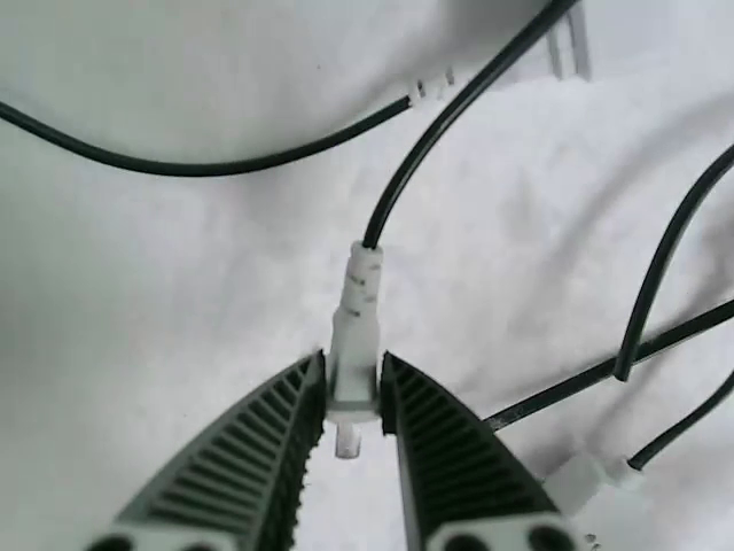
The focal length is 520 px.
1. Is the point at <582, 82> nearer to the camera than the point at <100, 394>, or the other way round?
The point at <582, 82>.
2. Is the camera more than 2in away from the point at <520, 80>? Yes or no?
Yes.
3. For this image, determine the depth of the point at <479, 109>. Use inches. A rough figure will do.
5in.
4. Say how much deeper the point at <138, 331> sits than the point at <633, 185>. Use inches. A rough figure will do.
1in.
